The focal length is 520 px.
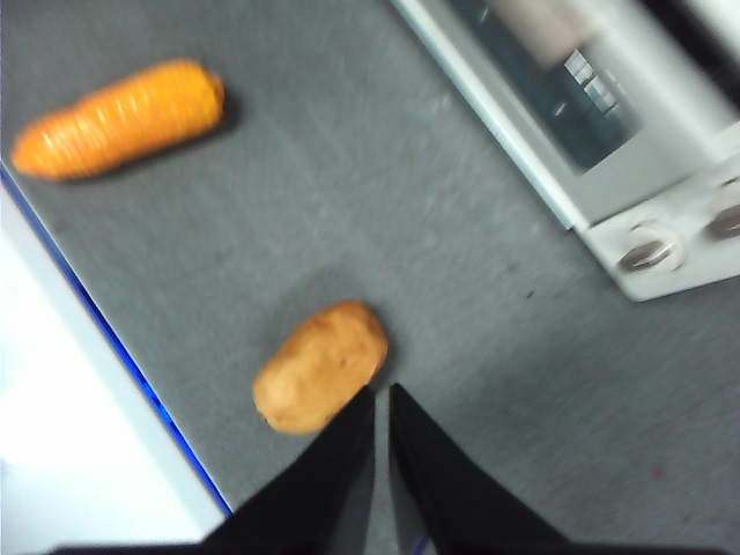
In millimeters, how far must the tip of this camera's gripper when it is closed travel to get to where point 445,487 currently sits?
48

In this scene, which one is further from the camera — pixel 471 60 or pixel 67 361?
pixel 471 60

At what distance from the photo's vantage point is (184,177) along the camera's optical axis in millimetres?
367

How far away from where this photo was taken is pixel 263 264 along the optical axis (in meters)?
0.363

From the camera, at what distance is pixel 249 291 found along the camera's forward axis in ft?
1.172

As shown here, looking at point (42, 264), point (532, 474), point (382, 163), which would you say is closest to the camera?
point (42, 264)

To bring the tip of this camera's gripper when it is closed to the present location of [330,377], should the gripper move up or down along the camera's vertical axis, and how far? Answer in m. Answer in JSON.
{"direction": "down", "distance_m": 0.030}

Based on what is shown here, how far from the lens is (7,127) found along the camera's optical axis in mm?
351

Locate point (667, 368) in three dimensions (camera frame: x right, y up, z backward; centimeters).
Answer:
(22.4, -7.2, -40.8)

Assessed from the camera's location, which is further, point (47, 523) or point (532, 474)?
point (532, 474)

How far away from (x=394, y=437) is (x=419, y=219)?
1.007 ft

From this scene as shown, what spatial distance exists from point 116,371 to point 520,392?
274 mm

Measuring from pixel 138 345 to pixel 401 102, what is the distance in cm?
26.3

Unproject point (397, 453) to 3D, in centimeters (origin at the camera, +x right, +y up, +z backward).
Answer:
(0.3, -3.3, -9.7)

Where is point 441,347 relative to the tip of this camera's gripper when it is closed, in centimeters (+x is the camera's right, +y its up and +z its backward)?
(4.4, -2.2, -25.2)

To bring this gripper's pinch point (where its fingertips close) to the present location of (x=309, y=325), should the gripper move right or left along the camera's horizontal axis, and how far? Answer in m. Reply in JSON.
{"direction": "left", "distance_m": 0.043}

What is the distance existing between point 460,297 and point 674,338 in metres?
0.179

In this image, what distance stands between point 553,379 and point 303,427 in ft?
0.628

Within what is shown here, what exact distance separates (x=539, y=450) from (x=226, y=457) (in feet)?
0.706

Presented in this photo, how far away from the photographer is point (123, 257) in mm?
346

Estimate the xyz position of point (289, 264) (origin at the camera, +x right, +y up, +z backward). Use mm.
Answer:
(-63, 8, -367)

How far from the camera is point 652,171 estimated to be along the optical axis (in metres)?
0.309

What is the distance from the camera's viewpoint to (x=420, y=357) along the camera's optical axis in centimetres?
37.1

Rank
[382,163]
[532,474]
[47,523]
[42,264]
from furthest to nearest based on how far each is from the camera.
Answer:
[382,163] > [532,474] > [42,264] > [47,523]

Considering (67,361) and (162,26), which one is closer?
(67,361)

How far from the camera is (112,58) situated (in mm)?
377

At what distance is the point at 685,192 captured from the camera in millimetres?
295
